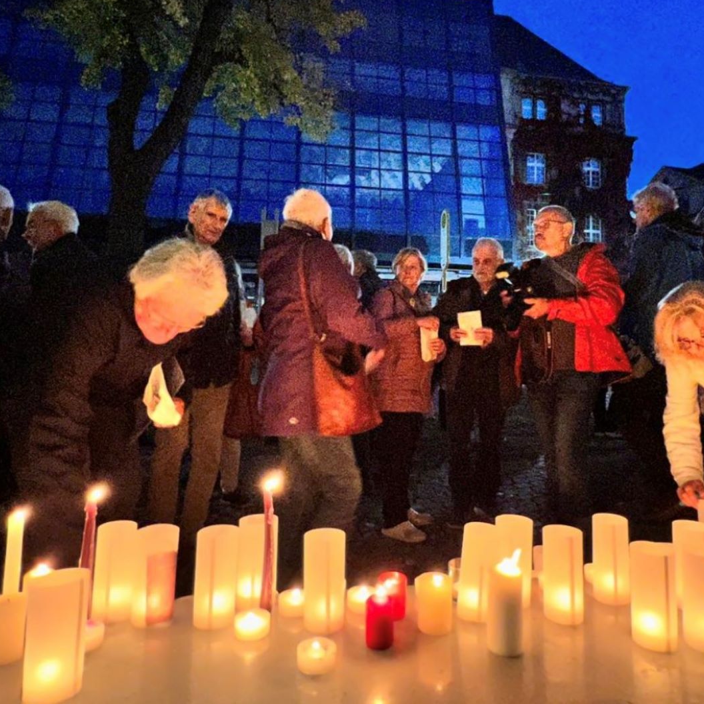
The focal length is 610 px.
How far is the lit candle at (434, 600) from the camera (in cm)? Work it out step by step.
Opposite edges: (434, 571), (433, 636)
True span: about 18.4 cm
Span in the image = sqrt((434 - 433)^2 + (636 - 571)^2) = 65 px
Distance from the camera = focal length * true span / span in the image = 610 * 18.4 / 65 = 172.7 cm
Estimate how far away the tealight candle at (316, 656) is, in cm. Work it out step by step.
Opposite edges: (296, 656), (337, 656)
True span: about 10.2 cm
Span in the image = 337 - 296 = 41 px
Distance from the camera = focal length * true span / span in the image = 610 * 10.2 / 41 = 151.8 cm
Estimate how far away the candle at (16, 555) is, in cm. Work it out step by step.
Opposite edges: (20, 506), (7, 595)
True span: about 24.6 cm
Span in the image = sqrt((20 - 7)^2 + (595 - 506)^2) = 90 px
Distance from the camera = focal length * true span / span in the image = 610 * 24.6 / 90 = 166.7 cm
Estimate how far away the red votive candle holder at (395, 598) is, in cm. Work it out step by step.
Opposite edges: (384, 571), (404, 619)
True span: about 15.2 cm
Span in the image = sqrt((404 - 384)^2 + (619 - 571)^2) = 52 px
Distance from the camera = focal length * true span / span in the image = 610 * 15.2 / 52 = 178.3 cm
